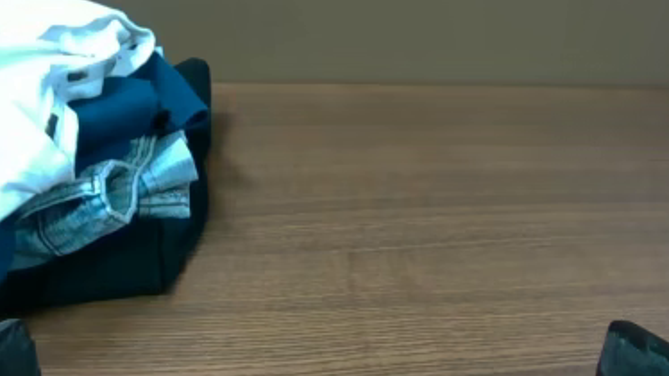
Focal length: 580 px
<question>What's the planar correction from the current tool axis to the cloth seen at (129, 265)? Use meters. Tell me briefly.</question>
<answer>Shift 0.111m to the left and 0.137m down.</answer>
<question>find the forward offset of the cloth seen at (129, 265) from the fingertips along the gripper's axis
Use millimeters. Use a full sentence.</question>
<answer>The along-axis distance from the fingertips to the cloth seen at (129, 265) works out to 198mm.</answer>
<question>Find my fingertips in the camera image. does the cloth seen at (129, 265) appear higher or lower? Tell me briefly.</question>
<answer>In the camera image, the cloth seen at (129, 265) appears higher than the fingertips.</answer>
